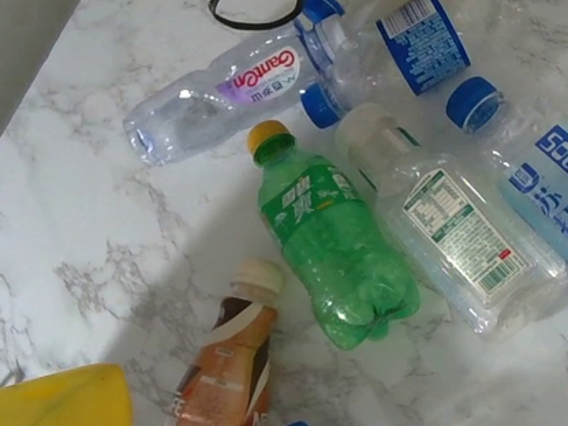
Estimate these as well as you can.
Going by the photo, to move the green bottle near 333,254 to where the brown-labelled bottle near 210,396 is, would you go right or left? -> left
in the picture, is the green bottle near 333,254 down or up relative to the brown-labelled bottle near 210,396? -> up
Fingers open to 130 mm. Is the green bottle near 333,254 narrow enough for them? Yes or no? -> yes
